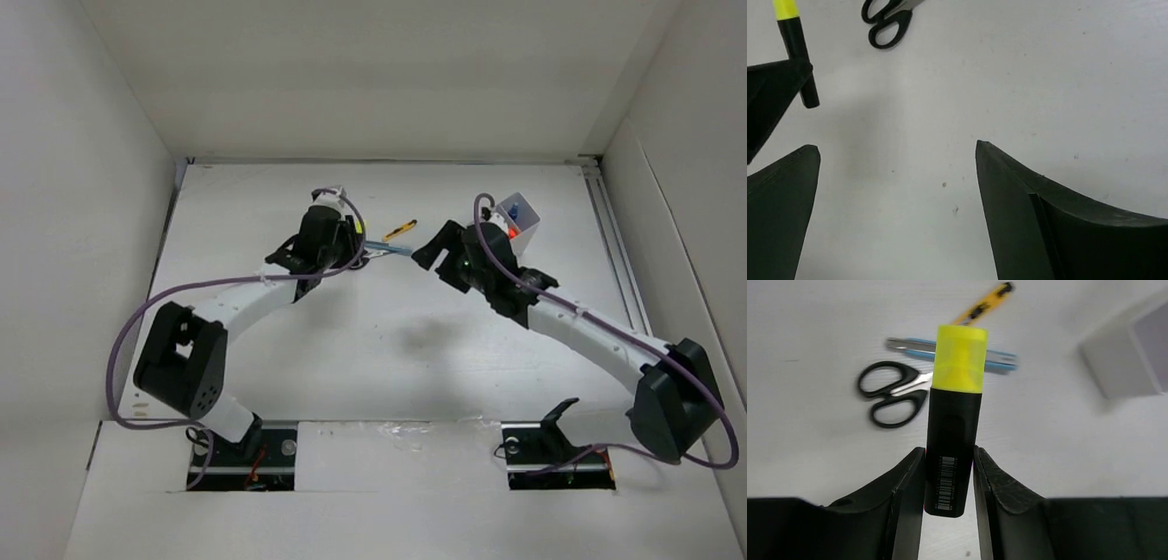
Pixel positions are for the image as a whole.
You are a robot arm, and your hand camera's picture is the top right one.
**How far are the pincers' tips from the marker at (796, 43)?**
About 154 millimetres.

